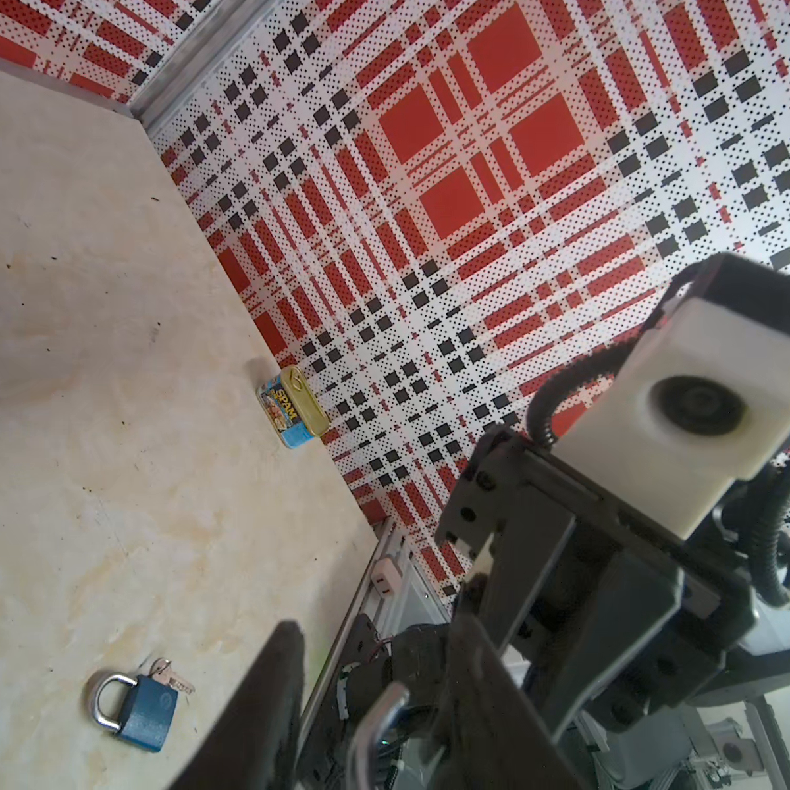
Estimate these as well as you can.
### To set a sponge in the same half of the image as the blue padlock, should the robot put it in the right or left half?
left

### If you cut the photo in half but wanted to keep the key seen at (162, 667), which half would you keep, right or left?
left

